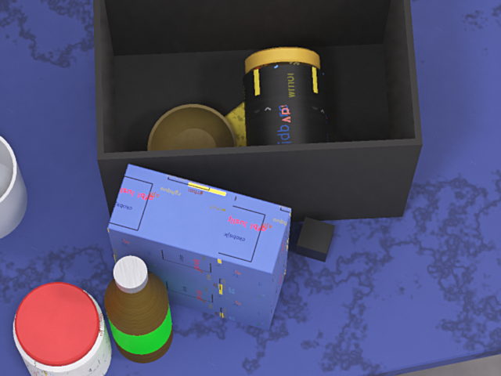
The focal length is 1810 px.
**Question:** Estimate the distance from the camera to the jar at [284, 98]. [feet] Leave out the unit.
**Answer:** 5.9

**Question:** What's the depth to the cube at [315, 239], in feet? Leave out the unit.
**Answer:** 6.0

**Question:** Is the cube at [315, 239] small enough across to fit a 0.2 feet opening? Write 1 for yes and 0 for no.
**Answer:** 1

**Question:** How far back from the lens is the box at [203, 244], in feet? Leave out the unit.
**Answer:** 5.4

